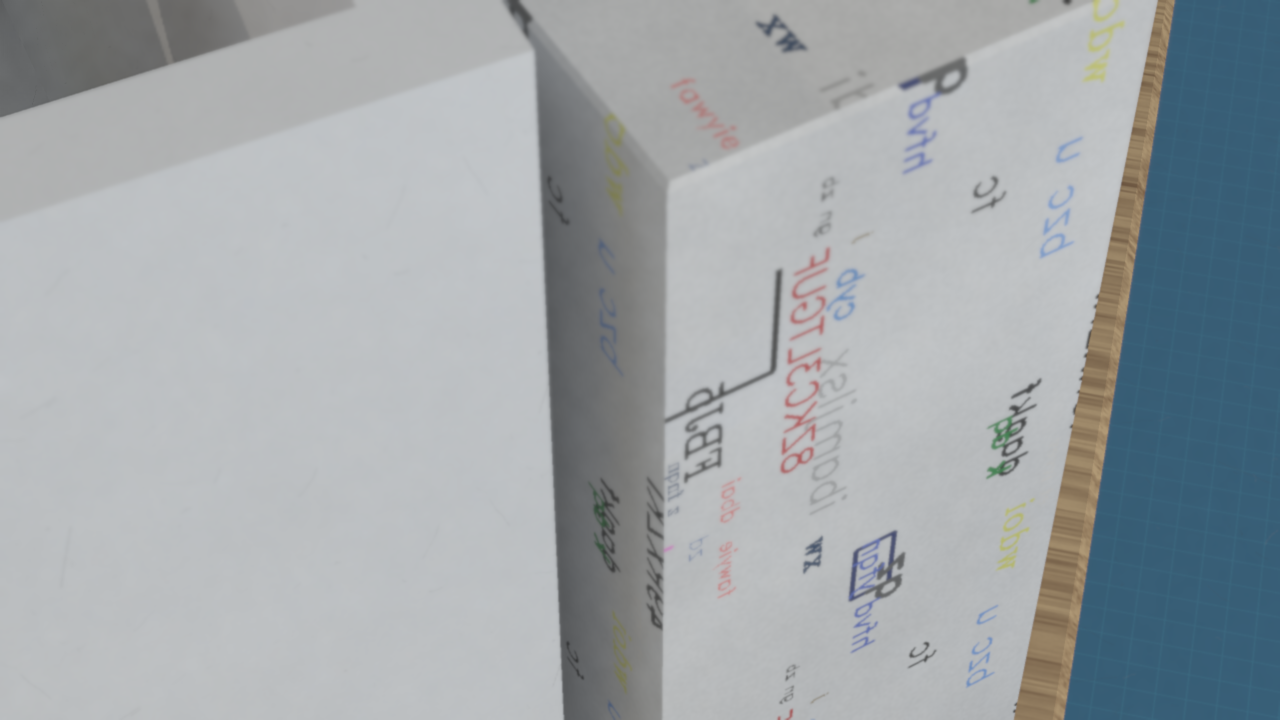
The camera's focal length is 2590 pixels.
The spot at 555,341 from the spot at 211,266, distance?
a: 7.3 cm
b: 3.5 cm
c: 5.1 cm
a
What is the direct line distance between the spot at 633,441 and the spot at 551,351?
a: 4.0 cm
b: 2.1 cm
b
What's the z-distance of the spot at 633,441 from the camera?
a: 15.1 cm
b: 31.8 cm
b
